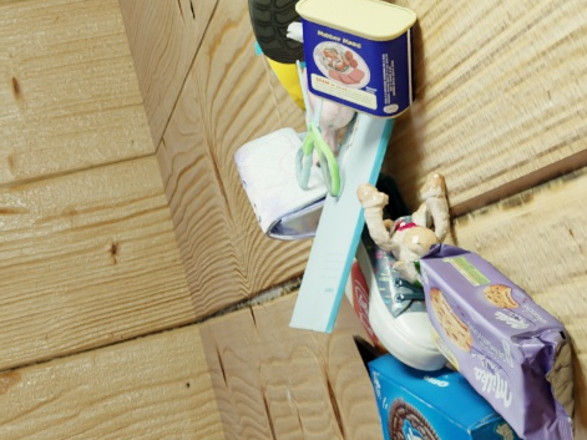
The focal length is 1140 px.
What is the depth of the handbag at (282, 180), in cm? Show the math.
Endpoints: (263, 135), (309, 238)
True size ≈ 13.4 cm
Size in the image = sqrt((309 - 263)^2 + (238 - 135)^2) = 113 px
Depth = focal length * true size / size in the image = 1140 * 13.4 / 113 = 135.2 cm
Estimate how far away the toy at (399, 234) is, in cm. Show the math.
Endpoints: (358, 186), (419, 283)
True size ≈ 10.7 cm
Size in the image = sqrt((419 - 358)^2 + (283 - 186)^2) = 115 px
Depth = focal length * true size / size in the image = 1140 * 10.7 / 115 = 106.1 cm
